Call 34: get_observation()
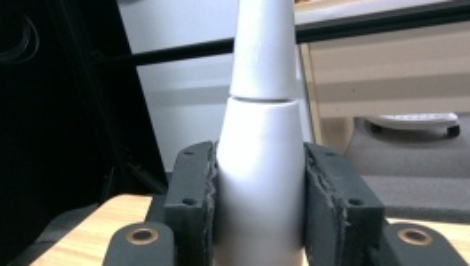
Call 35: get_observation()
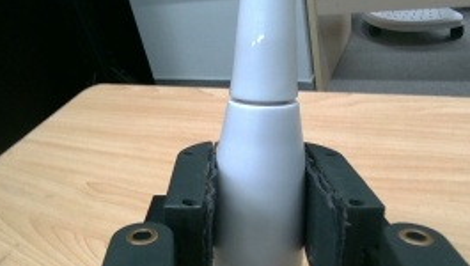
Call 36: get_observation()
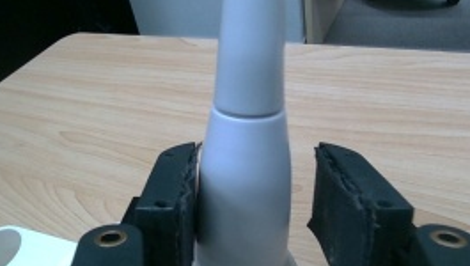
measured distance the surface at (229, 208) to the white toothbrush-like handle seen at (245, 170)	0.01 metres
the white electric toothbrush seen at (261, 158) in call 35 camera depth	0.09 metres
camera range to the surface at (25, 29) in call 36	1.21 metres
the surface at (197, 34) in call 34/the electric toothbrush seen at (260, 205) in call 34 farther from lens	The surface at (197, 34) in call 34
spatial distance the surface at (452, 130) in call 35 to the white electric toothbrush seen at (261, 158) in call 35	0.29 metres
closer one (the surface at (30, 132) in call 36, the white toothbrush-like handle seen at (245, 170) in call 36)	The white toothbrush-like handle seen at (245, 170) in call 36
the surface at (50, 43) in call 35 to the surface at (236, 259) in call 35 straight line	1.43 metres
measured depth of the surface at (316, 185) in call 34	0.09 metres
